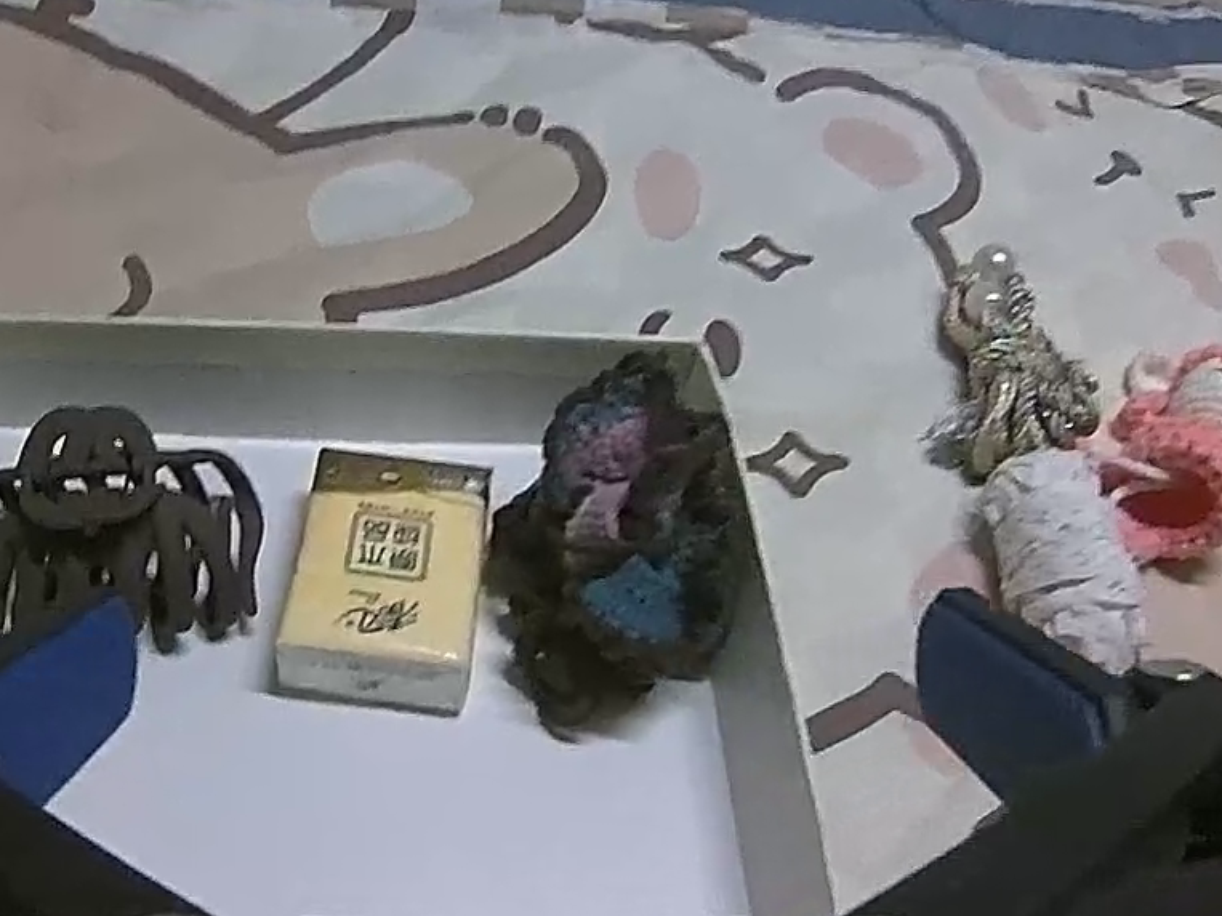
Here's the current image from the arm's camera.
Is the yellow packet wider than what fits between fingers that open to 4 cm?
=> Yes.
How far should the yellow packet at 389,574 move left/right, up/down and forward/back, in the camera's frame, to reach where the white box at 274,341 is?
=> 4.1 cm left, 6.4 cm up, 4.2 cm forward.
